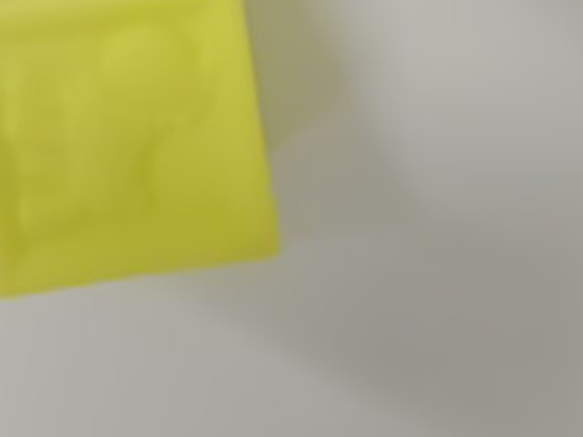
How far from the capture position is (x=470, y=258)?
0.833 feet

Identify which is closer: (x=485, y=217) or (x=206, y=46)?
(x=206, y=46)

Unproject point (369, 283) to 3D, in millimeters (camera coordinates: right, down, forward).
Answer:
(18, 15, 254)

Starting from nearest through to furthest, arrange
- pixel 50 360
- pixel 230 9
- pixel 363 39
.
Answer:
pixel 230 9 → pixel 363 39 → pixel 50 360

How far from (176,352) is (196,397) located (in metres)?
0.01

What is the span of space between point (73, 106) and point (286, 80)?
62mm

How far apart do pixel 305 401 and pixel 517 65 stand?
0.09 meters

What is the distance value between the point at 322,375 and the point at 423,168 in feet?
0.18

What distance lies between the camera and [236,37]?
181 millimetres

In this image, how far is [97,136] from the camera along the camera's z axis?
188 millimetres

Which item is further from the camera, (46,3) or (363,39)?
(363,39)

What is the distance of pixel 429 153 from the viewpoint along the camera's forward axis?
9.60 inches

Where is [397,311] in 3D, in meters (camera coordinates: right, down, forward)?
(0.025, 0.022, 0.258)

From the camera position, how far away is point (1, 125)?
0.19 m

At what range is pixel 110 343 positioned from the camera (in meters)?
0.26

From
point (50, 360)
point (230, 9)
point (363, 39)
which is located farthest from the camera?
point (50, 360)

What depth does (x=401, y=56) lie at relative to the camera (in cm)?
23.5

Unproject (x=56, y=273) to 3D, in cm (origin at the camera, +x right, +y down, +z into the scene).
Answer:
(-4.2, 1.0, 19.5)

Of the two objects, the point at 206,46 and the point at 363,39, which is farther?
the point at 363,39

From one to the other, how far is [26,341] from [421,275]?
0.09 m

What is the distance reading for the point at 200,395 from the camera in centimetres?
26.2

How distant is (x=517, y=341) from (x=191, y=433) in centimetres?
8.0

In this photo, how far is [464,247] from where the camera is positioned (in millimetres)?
253
